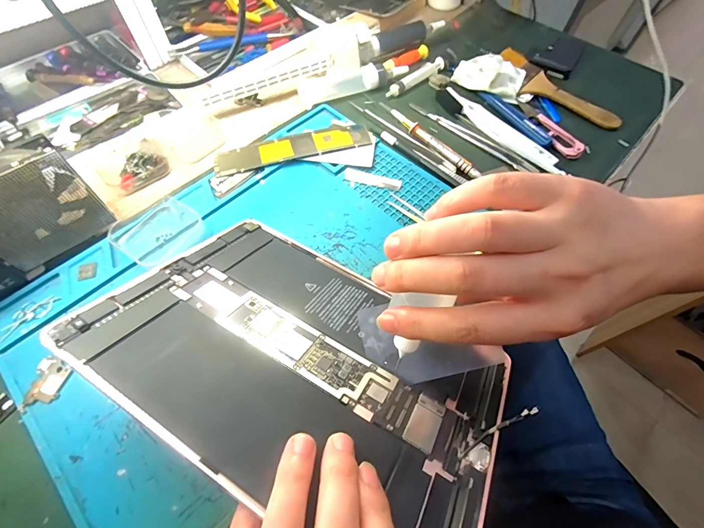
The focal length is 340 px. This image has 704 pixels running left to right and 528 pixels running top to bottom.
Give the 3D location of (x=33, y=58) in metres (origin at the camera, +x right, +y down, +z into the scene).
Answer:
(-0.397, -0.255, 0.425)

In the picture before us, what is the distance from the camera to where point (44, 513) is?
211 mm

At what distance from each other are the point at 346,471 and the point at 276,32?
517 millimetres

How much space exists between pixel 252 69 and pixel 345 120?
6.23 inches

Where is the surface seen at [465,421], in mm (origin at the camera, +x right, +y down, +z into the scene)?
(69, 96, 208)

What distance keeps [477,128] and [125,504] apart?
447 millimetres

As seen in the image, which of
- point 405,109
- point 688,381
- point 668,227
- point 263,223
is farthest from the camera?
point 688,381

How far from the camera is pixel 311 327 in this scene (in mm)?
239

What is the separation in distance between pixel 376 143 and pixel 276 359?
0.259 metres

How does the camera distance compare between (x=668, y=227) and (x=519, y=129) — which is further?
(x=519, y=129)

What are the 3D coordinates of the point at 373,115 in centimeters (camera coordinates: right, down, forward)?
(2.4, -17.0, 39.2)

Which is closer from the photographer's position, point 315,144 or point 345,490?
point 345,490

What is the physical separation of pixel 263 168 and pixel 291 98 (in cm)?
12.5

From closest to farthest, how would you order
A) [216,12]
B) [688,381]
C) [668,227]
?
[668,227] < [216,12] < [688,381]

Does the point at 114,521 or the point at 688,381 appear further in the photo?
the point at 688,381

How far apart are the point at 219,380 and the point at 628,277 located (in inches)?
8.55

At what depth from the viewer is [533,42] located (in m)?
0.460

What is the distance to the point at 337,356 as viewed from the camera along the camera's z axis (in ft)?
0.743

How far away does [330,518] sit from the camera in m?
0.140

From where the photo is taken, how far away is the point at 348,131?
37.5 centimetres

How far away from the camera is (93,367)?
7.35 inches

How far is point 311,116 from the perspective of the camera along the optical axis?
1.277ft

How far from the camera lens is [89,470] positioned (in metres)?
0.219
